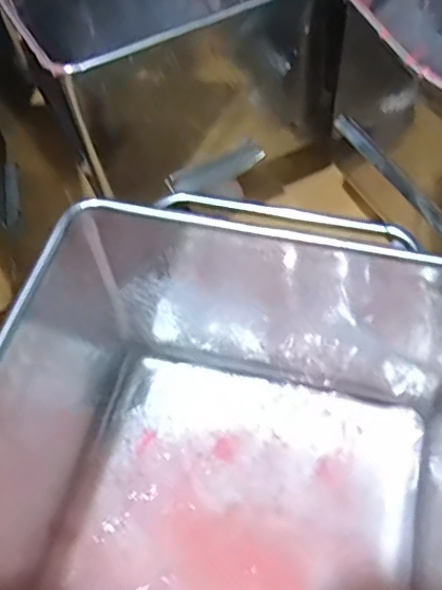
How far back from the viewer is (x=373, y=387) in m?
1.246

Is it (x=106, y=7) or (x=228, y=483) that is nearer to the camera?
(x=228, y=483)

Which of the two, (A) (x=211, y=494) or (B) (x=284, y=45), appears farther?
(B) (x=284, y=45)

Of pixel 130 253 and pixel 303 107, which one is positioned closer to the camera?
pixel 130 253

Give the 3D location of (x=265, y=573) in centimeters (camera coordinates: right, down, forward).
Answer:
(7.7, 48.6, 111.4)

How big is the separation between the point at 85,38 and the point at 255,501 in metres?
1.490

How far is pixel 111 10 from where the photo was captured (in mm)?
1901

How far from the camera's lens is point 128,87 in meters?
2.012

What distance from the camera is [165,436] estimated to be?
1.271 m

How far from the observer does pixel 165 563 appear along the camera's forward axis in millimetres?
1142

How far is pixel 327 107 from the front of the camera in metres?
1.699

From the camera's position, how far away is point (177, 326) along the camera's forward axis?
4.521ft

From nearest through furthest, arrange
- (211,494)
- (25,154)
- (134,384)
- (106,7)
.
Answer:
(211,494), (134,384), (106,7), (25,154)

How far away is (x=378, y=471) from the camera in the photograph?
122.9 cm

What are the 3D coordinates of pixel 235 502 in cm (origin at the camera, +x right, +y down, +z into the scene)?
(2.7, 38.2, 117.1)

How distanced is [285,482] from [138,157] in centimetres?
128.0

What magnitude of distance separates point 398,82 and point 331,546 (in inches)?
37.03

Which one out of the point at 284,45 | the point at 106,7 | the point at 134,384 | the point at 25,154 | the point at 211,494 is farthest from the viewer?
the point at 25,154

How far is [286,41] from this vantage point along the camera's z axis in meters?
1.571

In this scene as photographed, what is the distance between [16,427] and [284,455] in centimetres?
52.5

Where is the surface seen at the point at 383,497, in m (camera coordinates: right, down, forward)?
(0.304, 0.379, 1.193)

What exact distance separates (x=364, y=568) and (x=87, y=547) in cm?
49.8

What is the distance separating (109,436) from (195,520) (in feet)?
0.806
